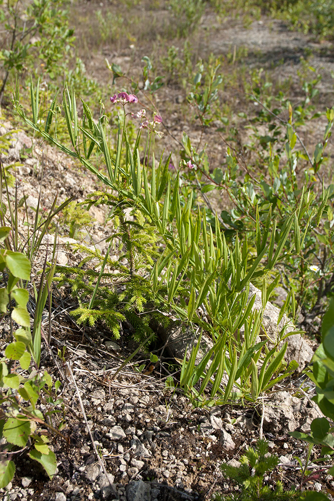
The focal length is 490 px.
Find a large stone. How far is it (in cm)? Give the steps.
Location: (268, 330)
Edges: (159, 336), (299, 334)
Span in pixels = sqrt((299 - 159)**2 + (336 - 334)**2) = 140 px
Actual span ~ 34.9 cm
Distance = focal length * actual span / span in pixels = 490 * 34.9 / 140 = 122.2 cm
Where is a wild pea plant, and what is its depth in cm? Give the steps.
Location: (176, 255)
Edges: (31, 85), (274, 383)
Span in pixels = sqrt((274 - 31)**2 + (383 - 85)**2) = 385 px
Actual span ~ 83.5 cm
Distance = focal length * actual span / span in pixels = 490 * 83.5 / 385 = 106.3 cm
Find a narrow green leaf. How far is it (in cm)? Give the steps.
Location: (106, 150)
Edges: (100, 120), (111, 180)
Span in pixels = sqrt((111 - 100)**2 + (180 - 120)**2) = 61 px
Actual span ~ 12.2 cm
Distance = focal length * actual span / span in pixels = 490 * 12.2 / 61 = 98.0 cm
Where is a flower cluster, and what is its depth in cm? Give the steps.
Location: (139, 114)
Edges: (114, 94), (163, 134)
Span in pixels = sqrt((163 - 114)**2 + (134 - 94)**2) = 63 px
Actual span ~ 13.6 cm
Distance = focal length * actual span / span in pixels = 490 * 13.6 / 63 = 105.8 cm
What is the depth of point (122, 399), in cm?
104.2
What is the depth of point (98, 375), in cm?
107.1
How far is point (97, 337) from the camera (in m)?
1.165
